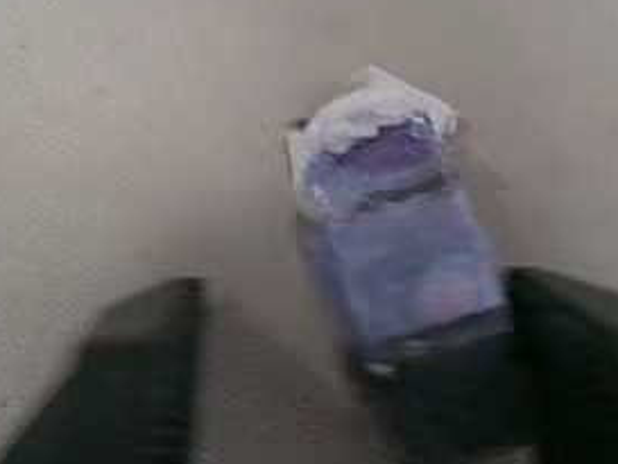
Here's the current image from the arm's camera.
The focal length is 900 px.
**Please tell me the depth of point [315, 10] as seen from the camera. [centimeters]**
11.5 cm.

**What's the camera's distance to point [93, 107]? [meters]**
0.108 m.

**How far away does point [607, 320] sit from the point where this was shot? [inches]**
3.2 in.

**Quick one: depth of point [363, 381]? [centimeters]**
8.7 cm.

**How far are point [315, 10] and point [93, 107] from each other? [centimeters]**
3.1 cm.

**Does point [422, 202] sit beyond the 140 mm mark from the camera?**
No.

